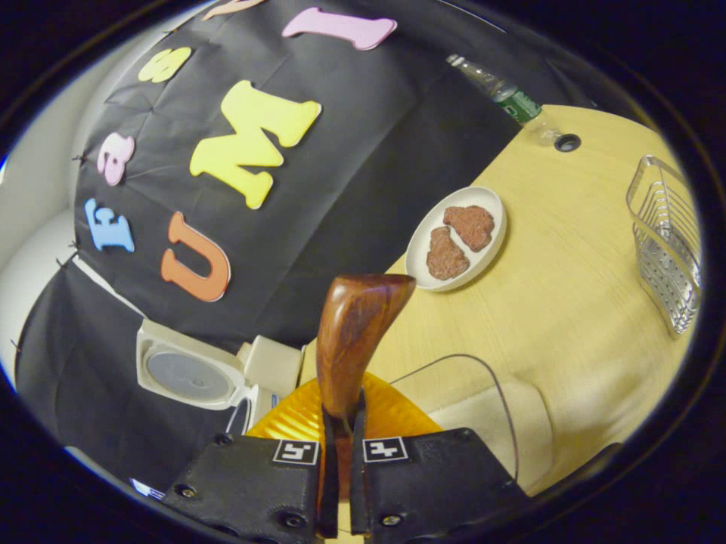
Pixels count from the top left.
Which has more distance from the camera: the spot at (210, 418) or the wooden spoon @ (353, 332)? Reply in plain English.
Looks like the spot at (210, 418).
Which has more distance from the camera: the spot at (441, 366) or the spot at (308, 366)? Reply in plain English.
Looks like the spot at (308, 366).
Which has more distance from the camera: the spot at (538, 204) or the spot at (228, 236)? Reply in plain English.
Looks like the spot at (228, 236).
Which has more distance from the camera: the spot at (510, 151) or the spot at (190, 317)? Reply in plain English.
Looks like the spot at (190, 317).
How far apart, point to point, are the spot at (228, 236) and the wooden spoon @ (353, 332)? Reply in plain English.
The distance is about 69.4 cm.
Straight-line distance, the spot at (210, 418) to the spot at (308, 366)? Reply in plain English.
About 70.2 cm.
